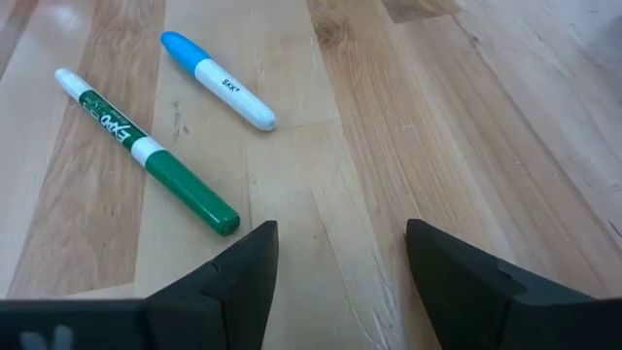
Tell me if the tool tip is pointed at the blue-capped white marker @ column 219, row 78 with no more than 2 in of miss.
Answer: No.
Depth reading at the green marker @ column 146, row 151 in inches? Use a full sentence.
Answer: The z-distance from the camera to the green marker @ column 146, row 151 is 5.0 in.
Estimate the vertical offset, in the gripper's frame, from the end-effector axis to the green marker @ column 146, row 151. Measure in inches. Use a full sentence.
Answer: The TCP, moving up or down in the tool frame to center on the green marker @ column 146, row 151, needs to go 0.8 in up.
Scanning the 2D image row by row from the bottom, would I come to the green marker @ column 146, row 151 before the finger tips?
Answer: No.
